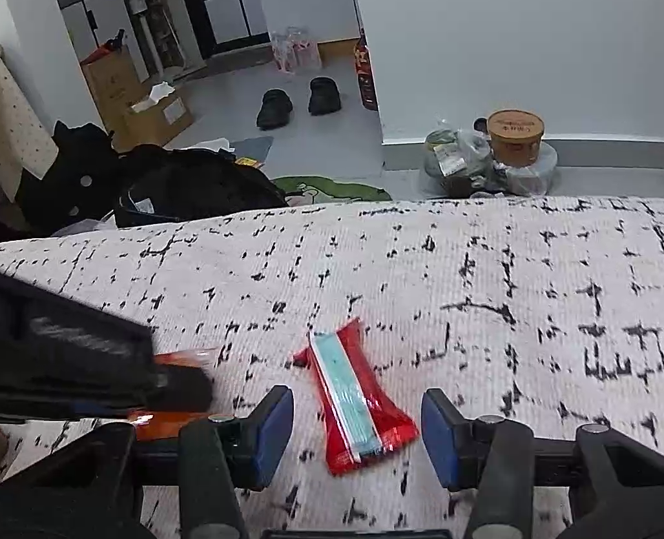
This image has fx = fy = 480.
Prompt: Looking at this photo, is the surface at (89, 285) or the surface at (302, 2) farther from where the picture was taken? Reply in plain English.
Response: Probably the surface at (302, 2).

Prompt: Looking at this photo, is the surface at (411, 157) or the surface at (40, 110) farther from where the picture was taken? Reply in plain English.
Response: Probably the surface at (40, 110).

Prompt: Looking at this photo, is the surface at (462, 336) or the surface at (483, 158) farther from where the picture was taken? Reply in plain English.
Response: Probably the surface at (483, 158).

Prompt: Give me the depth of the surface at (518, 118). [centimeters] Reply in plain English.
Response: About 101.9cm from the camera.

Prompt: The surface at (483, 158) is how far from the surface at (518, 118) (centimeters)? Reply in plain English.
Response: The distance is about 13.3cm.

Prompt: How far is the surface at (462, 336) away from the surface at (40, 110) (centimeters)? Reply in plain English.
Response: My estimate is 175.5cm.

